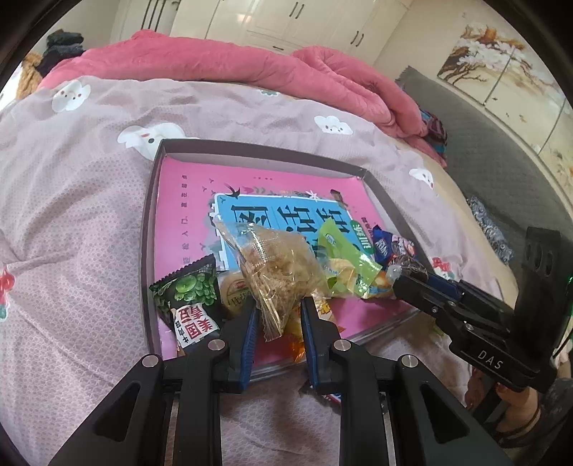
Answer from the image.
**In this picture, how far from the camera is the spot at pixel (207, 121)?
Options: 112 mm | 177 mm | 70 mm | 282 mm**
282 mm

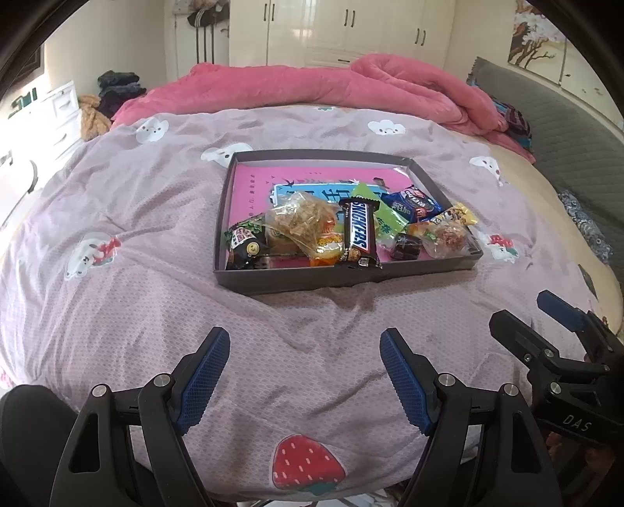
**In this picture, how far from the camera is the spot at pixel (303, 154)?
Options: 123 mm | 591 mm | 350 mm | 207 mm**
350 mm

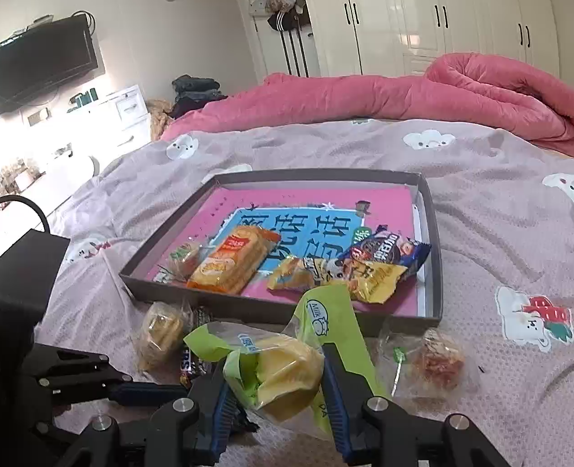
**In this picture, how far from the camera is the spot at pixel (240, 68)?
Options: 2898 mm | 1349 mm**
2898 mm

